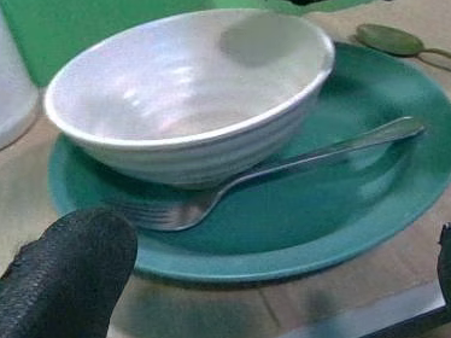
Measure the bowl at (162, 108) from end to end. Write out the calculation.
Actual span ~ 13.5 cm
Edges: (65, 134), (332, 63)
Apparent span = sqrt((332 - 65)**2 + (134 - 63)**2) = 276 px
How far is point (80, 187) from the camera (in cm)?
26.9
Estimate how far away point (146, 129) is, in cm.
31.2
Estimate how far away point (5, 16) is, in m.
0.417
